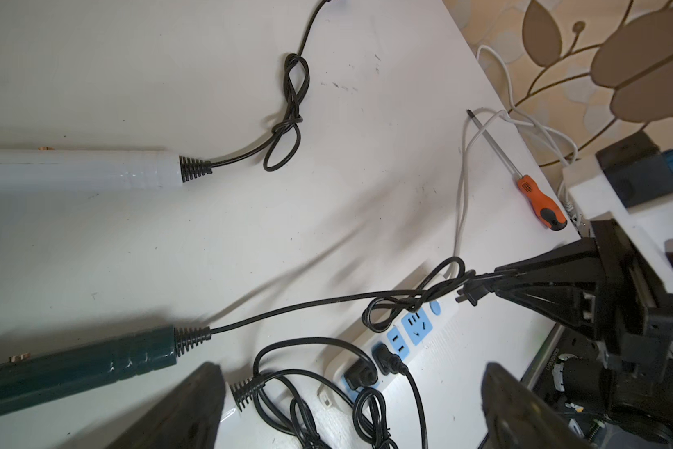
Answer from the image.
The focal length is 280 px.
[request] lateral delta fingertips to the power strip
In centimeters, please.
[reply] right by 7.5 centimeters
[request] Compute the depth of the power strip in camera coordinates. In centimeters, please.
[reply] 32.3 centimeters
